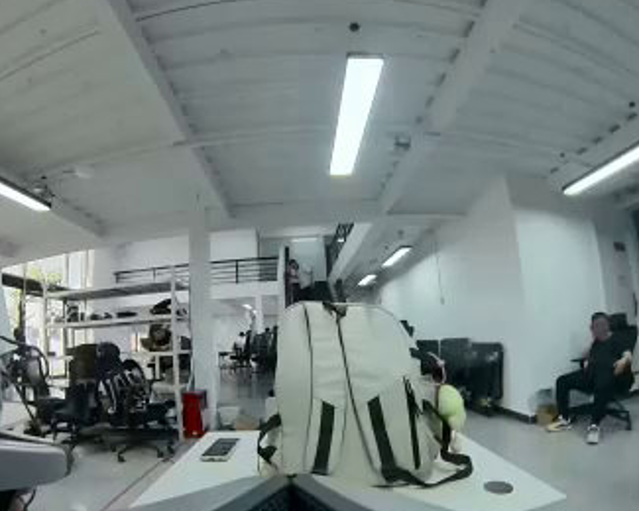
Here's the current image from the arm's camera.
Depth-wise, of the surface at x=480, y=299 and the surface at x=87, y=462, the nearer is the surface at x=87, y=462.
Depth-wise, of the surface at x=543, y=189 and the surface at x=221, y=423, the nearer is the surface at x=221, y=423.
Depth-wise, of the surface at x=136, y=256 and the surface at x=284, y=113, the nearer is the surface at x=284, y=113.
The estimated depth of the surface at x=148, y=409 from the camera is two hundred thirty-two centimetres.
